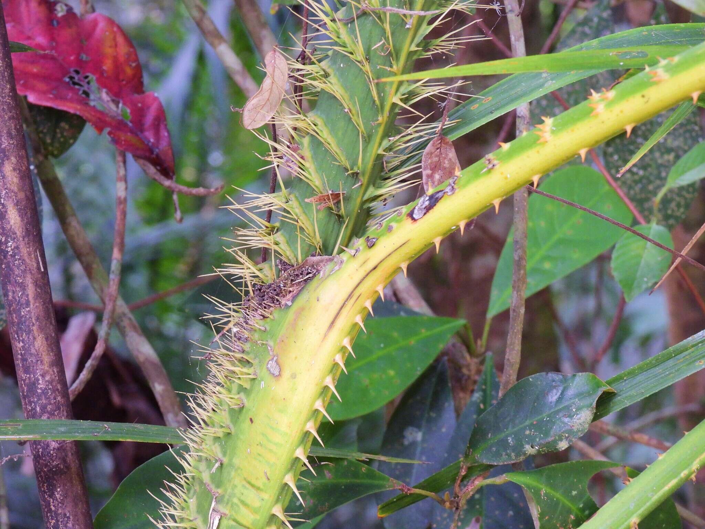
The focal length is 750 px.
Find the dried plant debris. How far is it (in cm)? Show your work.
Position in the image: (267, 92)
Edges: (250, 129), (283, 53)
Span in pixels = √((283 - 250)² + (129 - 53)²) = 83 px
Real span ≈ 4.1 cm
Distance from the camera = focal length × real span / span in pixels = 750 × 4.1 / 83 = 37.0 cm
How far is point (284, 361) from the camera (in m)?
0.337
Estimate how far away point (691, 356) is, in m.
0.375
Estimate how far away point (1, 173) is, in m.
0.406
